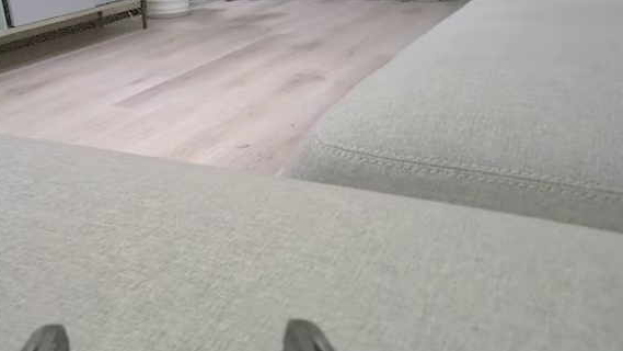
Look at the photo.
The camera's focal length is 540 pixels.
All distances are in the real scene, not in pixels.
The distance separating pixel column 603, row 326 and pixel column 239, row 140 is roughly one hundred thirty-one centimetres.
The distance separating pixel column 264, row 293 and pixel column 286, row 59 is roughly two hundred fourteen centimetres.
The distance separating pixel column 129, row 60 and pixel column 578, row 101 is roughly two hundred twelve centimetres.
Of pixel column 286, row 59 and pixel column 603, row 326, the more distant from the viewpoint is pixel column 286, row 59.
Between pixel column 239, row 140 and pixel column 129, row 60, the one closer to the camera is pixel column 239, row 140.
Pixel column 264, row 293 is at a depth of nineteen centimetres.
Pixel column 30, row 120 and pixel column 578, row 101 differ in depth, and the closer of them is pixel column 578, row 101.
